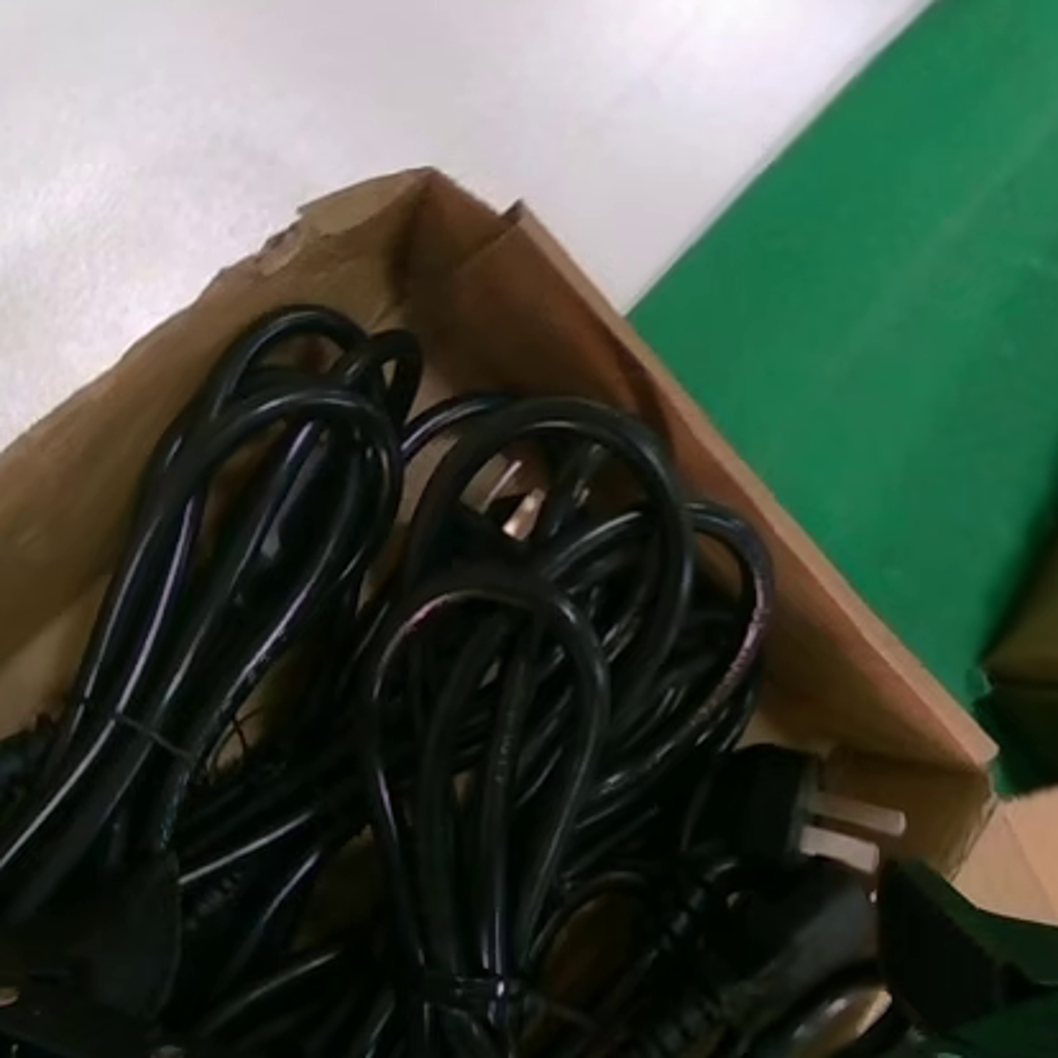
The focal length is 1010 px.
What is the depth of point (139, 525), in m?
0.195
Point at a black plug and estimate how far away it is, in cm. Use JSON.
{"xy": [767, 806], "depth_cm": 24.1}
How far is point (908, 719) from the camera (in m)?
0.248
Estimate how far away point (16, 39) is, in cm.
22.9
